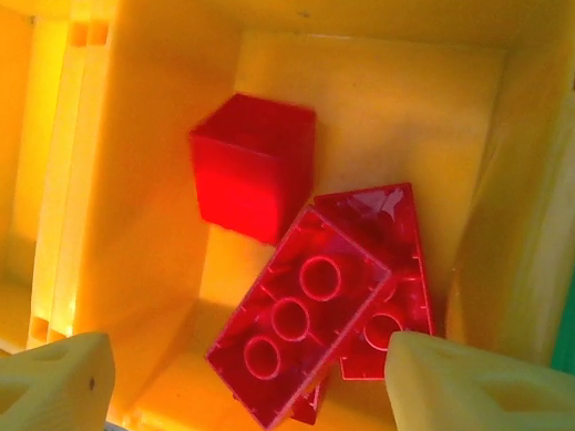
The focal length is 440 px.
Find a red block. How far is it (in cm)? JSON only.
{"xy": [253, 149], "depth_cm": 14.2}
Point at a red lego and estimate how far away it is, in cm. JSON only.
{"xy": [378, 216], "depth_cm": 14.9}
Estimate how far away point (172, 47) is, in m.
0.137
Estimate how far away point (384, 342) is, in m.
0.139
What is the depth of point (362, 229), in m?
0.147
